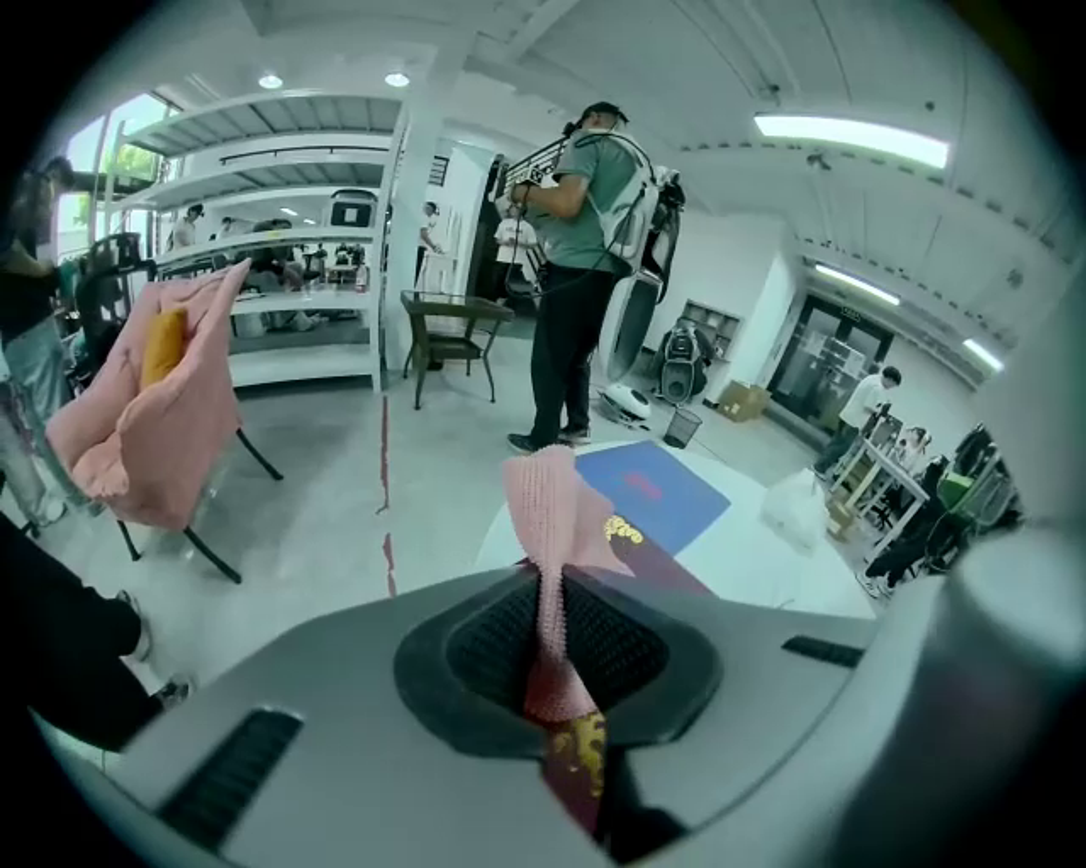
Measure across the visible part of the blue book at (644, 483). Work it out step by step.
True size ≈ 14.7 cm
Endpoints: (603, 451), (703, 530)
Size in the image = √((703 − 603)² + (530 − 451)²) = 127 px
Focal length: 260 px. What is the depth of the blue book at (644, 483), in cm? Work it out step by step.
Depth = focal length × true size ÷ size in the image = 260 × 14.7 ÷ 127 = 30.1 cm
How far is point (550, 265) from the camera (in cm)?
90.7
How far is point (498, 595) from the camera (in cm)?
8.1
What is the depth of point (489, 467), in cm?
120.6
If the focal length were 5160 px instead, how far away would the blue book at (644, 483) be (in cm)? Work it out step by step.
Depth = focal length × true size ÷ size in the image = 5160 × 14.7 ÷ 127 = 597.3 cm
